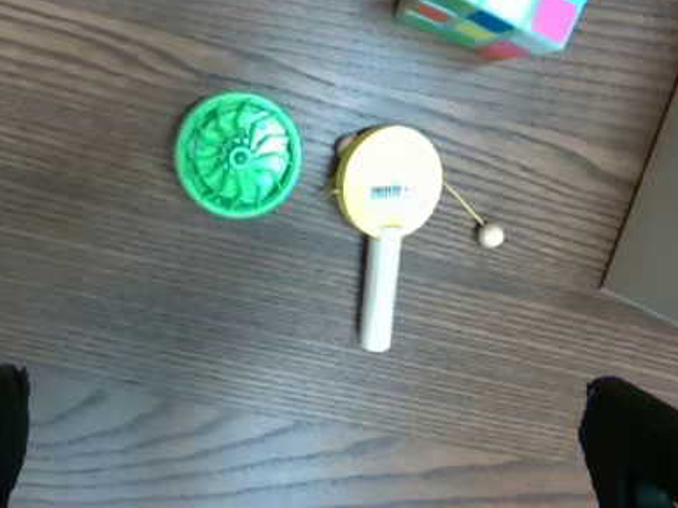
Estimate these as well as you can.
If the wrist camera were rolled a full turn about its viewing axis before the shot, which side of the green disc @ (239, 149) would the yellow disc @ (389, 169) appear on, right or left?
A: right
B: left
A
If image x increased to the left instead, would the x of the yellow disc @ (389, 169) minus the x of the green disc @ (239, 149) be positive or negative?
A: negative
B: positive
A
